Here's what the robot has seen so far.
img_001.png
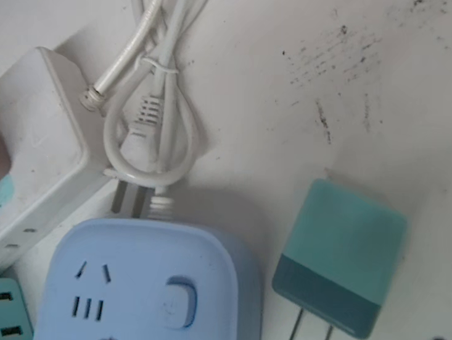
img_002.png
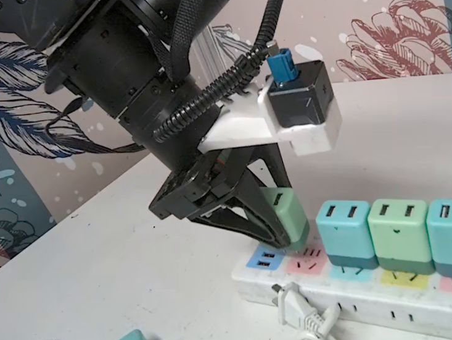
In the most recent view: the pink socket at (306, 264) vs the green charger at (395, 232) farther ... the pink socket
